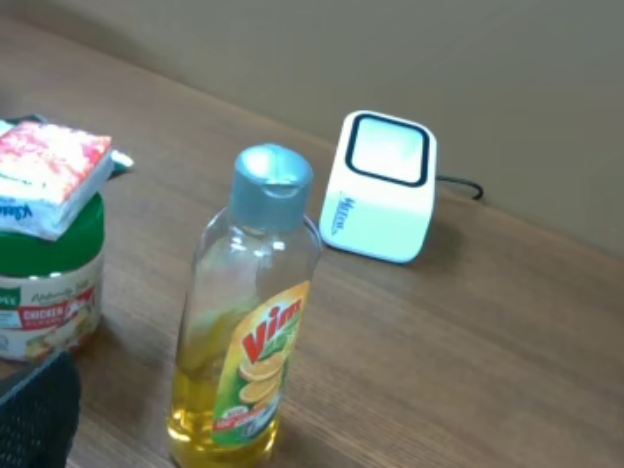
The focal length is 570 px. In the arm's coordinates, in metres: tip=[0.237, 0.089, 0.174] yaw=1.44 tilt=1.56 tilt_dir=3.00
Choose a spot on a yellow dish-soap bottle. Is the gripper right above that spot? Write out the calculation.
Yellow dish-soap bottle: at (260, 241)
Going straight down, the gripper lands: below the image
Error right in the image ≈ -0.025 m
Error up in the image ≈ 0.122 m
Image right, in the arm's axes = (cos(yaw), sin(yaw)) = (cos(1.44), sin(1.44)) = (0.130, 0.991)
Image up, in the arm's axes = (-sin(yaw), cos(yaw)) = (-0.991, 0.130)
Move = error right × image right + error up × image up = -0.025 × (0.130, 0.991) + 0.122 × (-0.991, 0.130) = (-0.124, -0.009) m
Target = tip + move = (0.237, 0.089) + (-0.124, -0.009) = (0.113, 0.080) m
Length of the move = √((-0.124)² + (-0.009)²) = 0.124 m
Lined up (within 0.02 m)? 0.124 ≥ 0.02, so no
